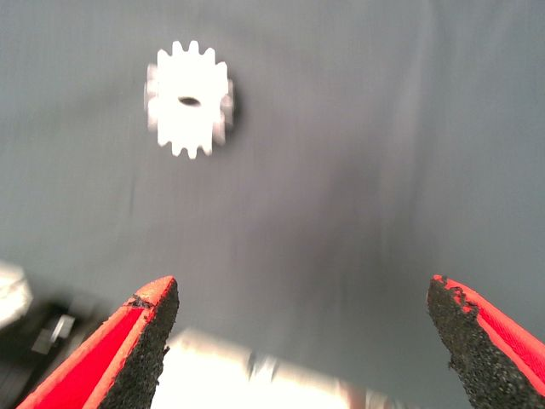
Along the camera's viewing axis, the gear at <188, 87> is 20 cm out.
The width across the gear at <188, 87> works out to 5 cm.
